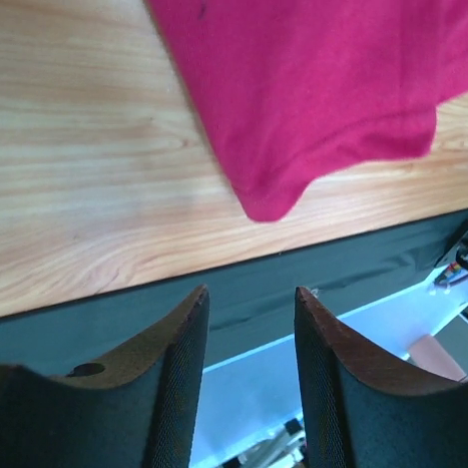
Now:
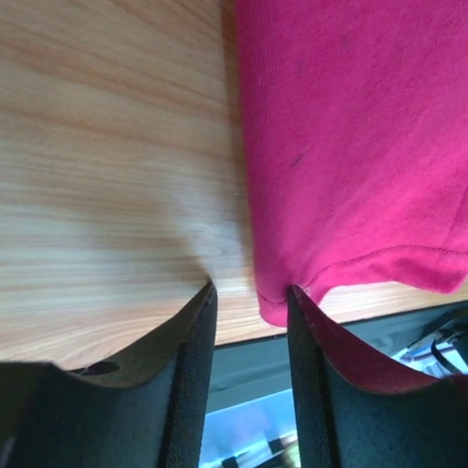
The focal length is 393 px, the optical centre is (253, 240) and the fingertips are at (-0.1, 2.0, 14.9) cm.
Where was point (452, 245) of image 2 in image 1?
[408, 104]
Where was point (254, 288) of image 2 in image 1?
[230, 187]
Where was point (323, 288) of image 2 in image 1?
[301, 182]
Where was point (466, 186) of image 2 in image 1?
[400, 34]
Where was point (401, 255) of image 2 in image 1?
[365, 130]
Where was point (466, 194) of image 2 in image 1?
[403, 43]
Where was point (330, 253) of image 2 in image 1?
[290, 135]
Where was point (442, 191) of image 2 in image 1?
[379, 47]
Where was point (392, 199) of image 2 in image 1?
[331, 64]
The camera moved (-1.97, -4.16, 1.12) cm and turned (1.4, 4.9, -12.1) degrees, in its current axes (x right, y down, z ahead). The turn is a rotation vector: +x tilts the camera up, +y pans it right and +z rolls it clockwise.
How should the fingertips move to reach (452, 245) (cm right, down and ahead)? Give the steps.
Same point in image 1: (408, 104)
Lens distortion: small
With the camera's turn undone = (408, 104) rotated by (-1.4, -4.9, 12.1) degrees = (392, 149)
Disparity in y = 149 - 245 = -96 px
Pixels from centre = 149 - 240 = -91 px
Depth = (focal length * move down - pixels from centre * move ahead) / disparity = (393 * (-4.16) - (-91) * 1.12) / (-96) = (-1634.88 - (-101.92)) / (-96) = -1532.96 / (-96) = 16.0 cm
Right of the camera = (x - centre x) * depth / focal length = (452 - 253) * 16.0 / 393 = 8.1 cm
Down from the camera = (y - centre y) * depth / focal length = (245 - 240) * 16.0 / 393 = 0.2 cm
From the fingertips = (right, down, depth) - fingertips = (8.1, 0.2, 16.0) - (-0.1, 2.0, 14.9) = (8.2, -1.8, 1.1) cm
Is that point where the fingertips would close? no
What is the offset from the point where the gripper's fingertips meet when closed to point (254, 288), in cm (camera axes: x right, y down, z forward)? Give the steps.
Same point in image 1: (230, 187)
Lens distortion: small
With the camera's turn undone = (230, 187) rotated by (-1.4, -4.9, 12.1) degrees = (207, 189)
Disparity in y = 189 - 288 = -99 px
Pixels from centre = 189 - 240 = -51 px
Depth = (focal length * move down - pixels from centre * move ahead) / disparity = (393 * (-4.16) - (-51) * 1.12) / (-99) = (-1634.88 - (-57.12)) / (-99) = -1577.76 / (-99) = 15.9 cm
Right of the camera = (x - centre x) * depth / focal length = (254 - 253) * 15.9 / 393 = 0.0 cm
Down from the camera = (y - centre y) * depth / focal length = (288 - 240) * 15.9 / 393 = 1.9 cm
From the fingertips = (right, down, depth) - fingertips = (0.0, 1.9, 15.9) - (-0.1, 2.0, 14.9) = (0.1, -0.1, 1.0) cm
Is that point where the fingertips would close? maybe
